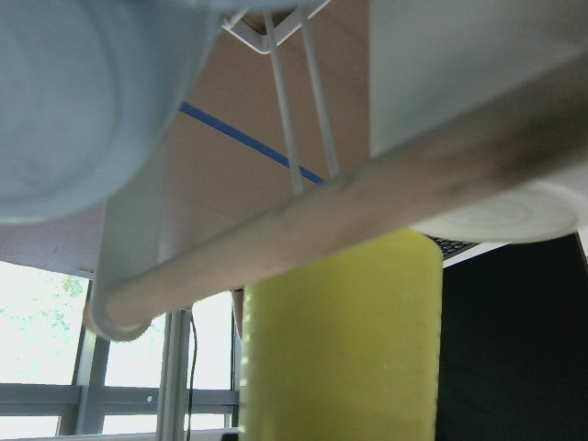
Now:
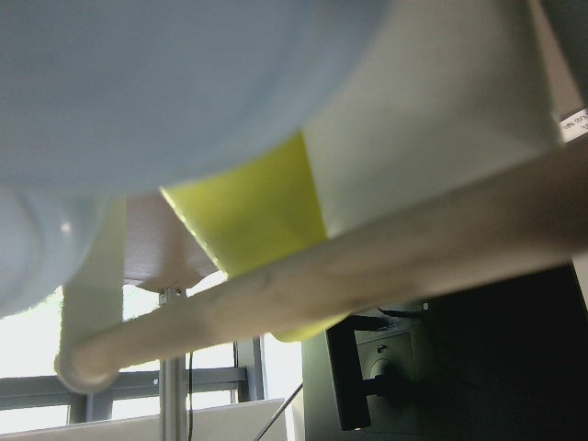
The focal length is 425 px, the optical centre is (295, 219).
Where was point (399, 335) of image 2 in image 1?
hidden
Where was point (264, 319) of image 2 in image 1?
[340, 226]
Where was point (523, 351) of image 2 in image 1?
[541, 377]
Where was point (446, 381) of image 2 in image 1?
[458, 406]
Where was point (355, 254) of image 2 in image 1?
[460, 136]
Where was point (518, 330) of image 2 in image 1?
[537, 355]
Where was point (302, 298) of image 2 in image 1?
[392, 193]
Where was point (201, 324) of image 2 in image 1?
[264, 243]
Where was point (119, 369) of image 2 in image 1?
[157, 314]
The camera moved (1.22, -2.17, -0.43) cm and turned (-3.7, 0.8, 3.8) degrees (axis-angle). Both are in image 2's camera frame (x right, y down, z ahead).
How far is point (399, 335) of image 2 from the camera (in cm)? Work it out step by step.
Same point in image 1: hidden, so can't triangulate
Estimated depth ≈ 56.9 cm
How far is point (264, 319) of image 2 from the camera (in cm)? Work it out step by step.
Same point in image 1: (340, 226)
Lens distortion: small
Without the rotation = (340, 226) rotated by (3.7, -0.8, -3.8) degrees = (334, 196)
Shift in y = 196 − 319 = -123 px
Pixels from centre = 196 − 219 = -23 px
Depth = (focal length × move down − pixels from centre × move ahead) ÷ shift = (425 × (-2.17) − (-23) × (-0.43)) ÷ (-123) = (-922.25 − 9.89) ÷ (-123) = -932.14 ÷ (-123) = 7.6 cm
